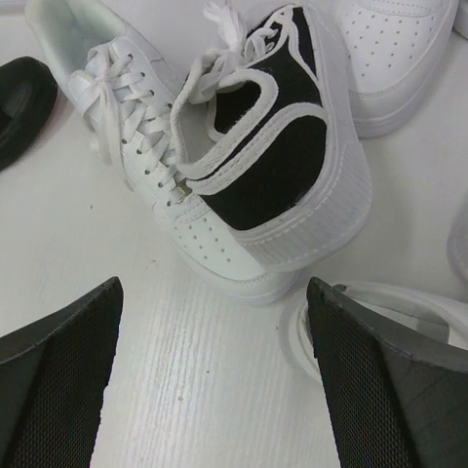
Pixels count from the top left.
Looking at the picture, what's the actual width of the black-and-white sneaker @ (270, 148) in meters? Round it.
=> 0.10 m
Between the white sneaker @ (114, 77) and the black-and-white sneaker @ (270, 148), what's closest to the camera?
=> the black-and-white sneaker
